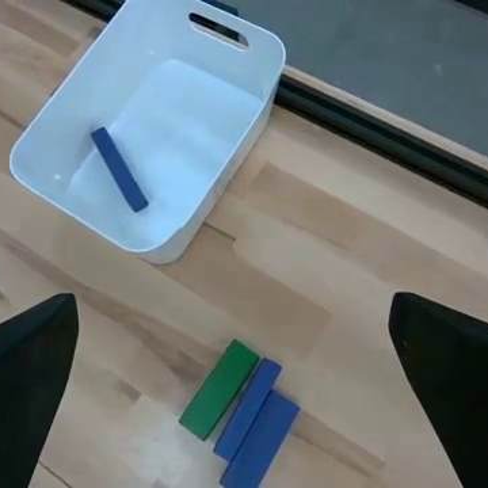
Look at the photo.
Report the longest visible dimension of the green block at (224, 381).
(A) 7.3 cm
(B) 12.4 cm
(A)
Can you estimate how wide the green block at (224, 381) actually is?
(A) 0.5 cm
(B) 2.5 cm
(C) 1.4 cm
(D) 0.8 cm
(B)
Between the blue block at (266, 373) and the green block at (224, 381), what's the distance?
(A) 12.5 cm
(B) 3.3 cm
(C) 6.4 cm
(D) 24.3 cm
(B)
